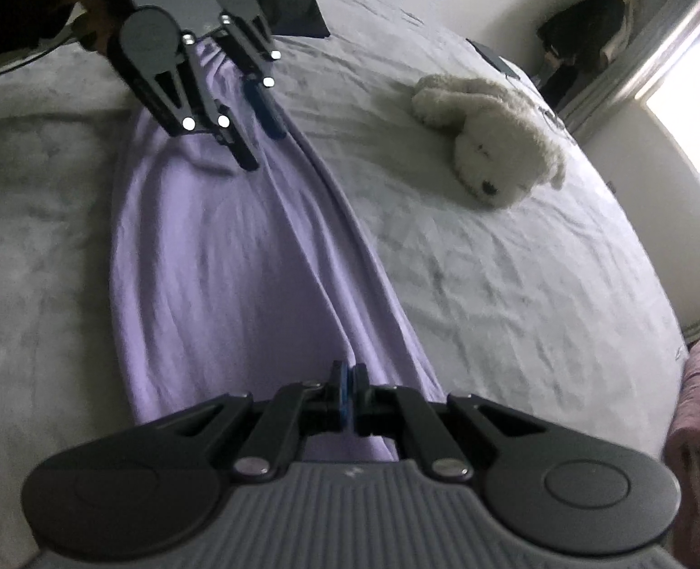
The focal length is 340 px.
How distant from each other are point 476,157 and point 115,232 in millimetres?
376

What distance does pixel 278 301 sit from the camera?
0.659 ft

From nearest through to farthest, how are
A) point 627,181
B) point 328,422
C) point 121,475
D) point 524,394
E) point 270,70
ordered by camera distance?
1. point 121,475
2. point 328,422
3. point 270,70
4. point 524,394
5. point 627,181

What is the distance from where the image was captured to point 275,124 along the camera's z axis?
223 millimetres

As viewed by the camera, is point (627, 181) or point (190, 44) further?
point (627, 181)

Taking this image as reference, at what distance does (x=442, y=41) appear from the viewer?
0.87m

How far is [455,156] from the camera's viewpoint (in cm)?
39.0

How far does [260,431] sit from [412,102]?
464mm

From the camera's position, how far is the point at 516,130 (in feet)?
1.06

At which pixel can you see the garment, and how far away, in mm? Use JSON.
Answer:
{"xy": [211, 258], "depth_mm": 197}

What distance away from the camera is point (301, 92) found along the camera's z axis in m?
0.34

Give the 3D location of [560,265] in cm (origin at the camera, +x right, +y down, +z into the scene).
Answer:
(29.4, -2.7, 40.7)

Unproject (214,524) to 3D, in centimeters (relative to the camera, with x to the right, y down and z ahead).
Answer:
(-2.1, 3.6, 3.9)

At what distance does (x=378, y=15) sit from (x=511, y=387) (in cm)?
97.0

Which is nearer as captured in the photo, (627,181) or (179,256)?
(179,256)

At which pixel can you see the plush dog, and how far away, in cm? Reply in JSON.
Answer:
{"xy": [493, 136], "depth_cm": 34.4}

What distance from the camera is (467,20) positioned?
4.879ft

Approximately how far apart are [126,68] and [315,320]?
18.7 centimetres

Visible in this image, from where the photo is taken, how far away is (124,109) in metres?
0.22
